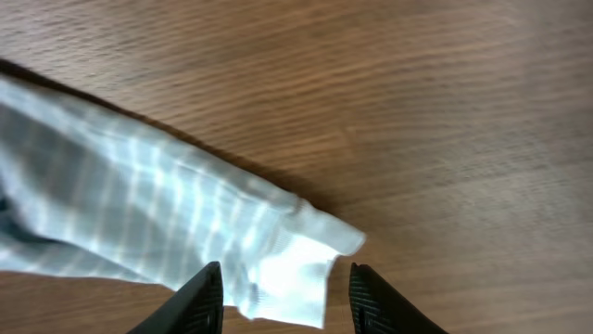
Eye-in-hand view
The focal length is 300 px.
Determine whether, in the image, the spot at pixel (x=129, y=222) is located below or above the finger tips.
Above
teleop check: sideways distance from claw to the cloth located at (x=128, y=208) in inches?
3.0 inches left
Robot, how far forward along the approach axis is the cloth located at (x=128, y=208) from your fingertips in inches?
Roughly 1.7 inches
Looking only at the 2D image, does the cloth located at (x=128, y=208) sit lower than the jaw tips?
No
